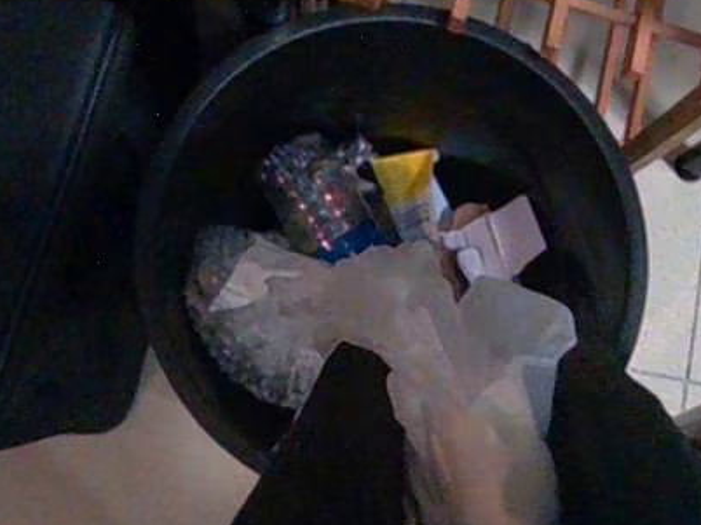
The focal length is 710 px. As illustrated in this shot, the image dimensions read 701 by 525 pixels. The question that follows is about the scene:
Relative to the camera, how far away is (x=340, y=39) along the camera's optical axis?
0.424 meters

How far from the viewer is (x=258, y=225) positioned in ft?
1.681

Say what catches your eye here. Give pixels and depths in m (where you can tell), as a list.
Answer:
- round black rubbish bin (175, 203): 0.403 m
- shiny clear wrapper (304, 196)
- yellow tube (405, 192): 0.530 m

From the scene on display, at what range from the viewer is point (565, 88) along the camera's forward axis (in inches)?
16.58

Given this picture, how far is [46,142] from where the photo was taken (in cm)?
34.9

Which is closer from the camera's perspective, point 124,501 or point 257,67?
point 257,67

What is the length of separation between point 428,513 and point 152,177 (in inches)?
13.35

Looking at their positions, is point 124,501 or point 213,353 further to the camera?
point 124,501

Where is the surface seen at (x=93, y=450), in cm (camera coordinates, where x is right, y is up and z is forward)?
(-19.3, -14.2, 53.6)

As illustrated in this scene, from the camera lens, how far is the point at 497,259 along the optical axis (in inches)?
19.88

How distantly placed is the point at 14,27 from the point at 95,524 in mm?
356

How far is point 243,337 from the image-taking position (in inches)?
16.32

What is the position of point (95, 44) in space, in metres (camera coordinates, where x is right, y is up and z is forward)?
(-0.126, 0.108, 0.366)

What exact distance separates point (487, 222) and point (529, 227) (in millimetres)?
30

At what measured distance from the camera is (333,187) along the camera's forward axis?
0.495 m

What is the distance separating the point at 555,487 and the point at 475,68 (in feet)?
1.348

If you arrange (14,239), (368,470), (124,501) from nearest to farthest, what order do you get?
(368,470)
(14,239)
(124,501)

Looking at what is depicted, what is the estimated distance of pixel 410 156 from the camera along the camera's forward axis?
0.529 metres
